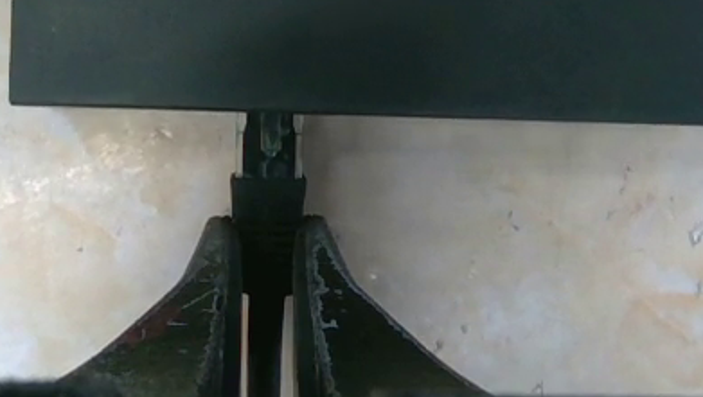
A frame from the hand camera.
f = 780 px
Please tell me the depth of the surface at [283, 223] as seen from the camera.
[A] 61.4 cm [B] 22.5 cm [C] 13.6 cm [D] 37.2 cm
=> C
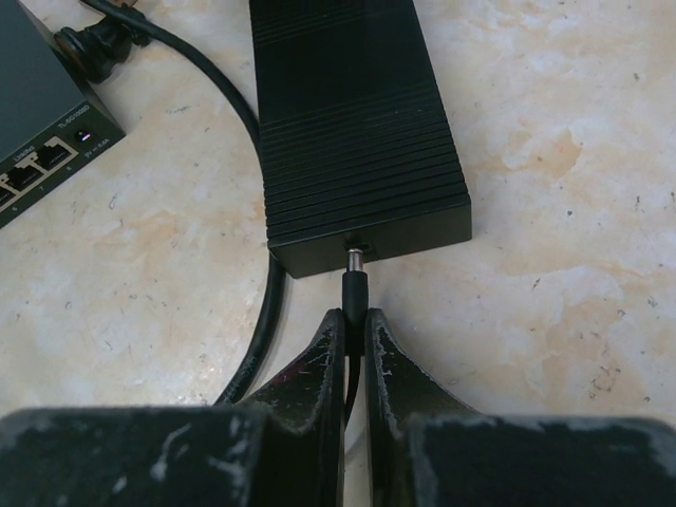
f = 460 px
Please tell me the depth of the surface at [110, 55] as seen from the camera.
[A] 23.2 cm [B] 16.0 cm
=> A
